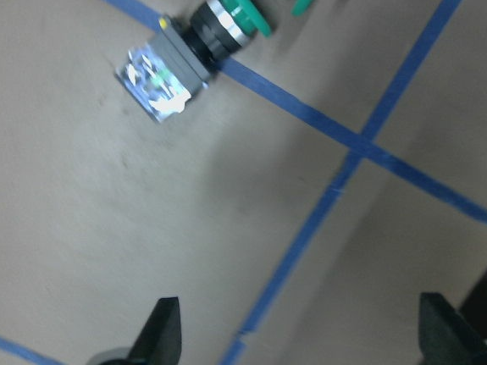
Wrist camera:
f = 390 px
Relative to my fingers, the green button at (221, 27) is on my left.
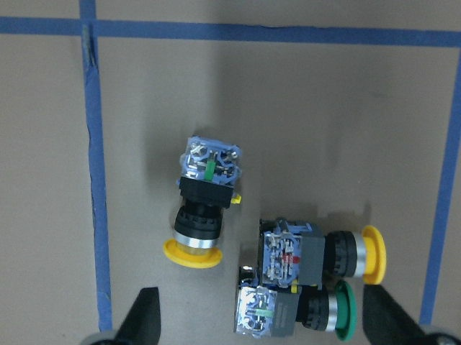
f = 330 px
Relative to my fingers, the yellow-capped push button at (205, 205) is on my left.
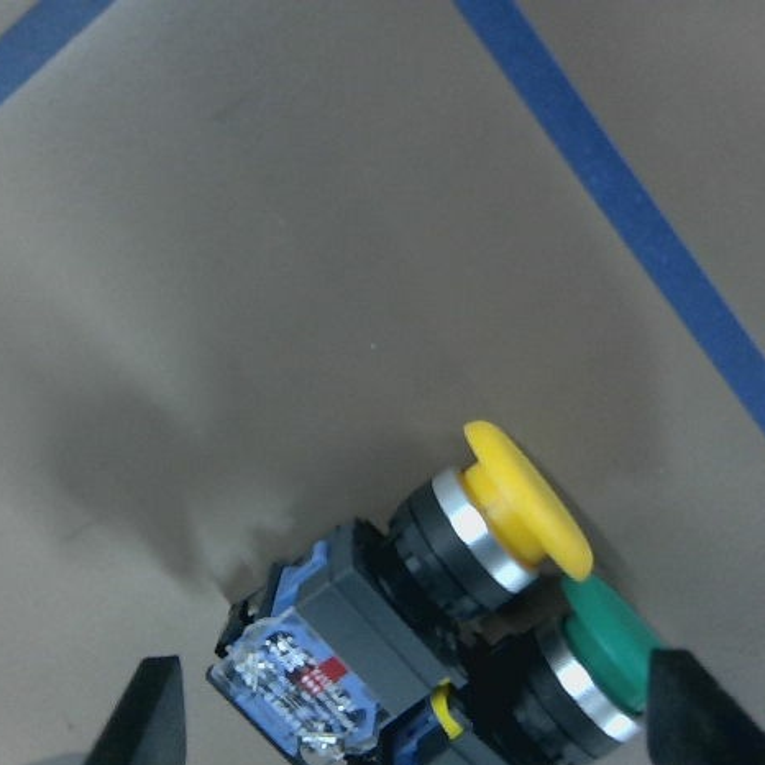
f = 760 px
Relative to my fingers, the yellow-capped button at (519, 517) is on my right.
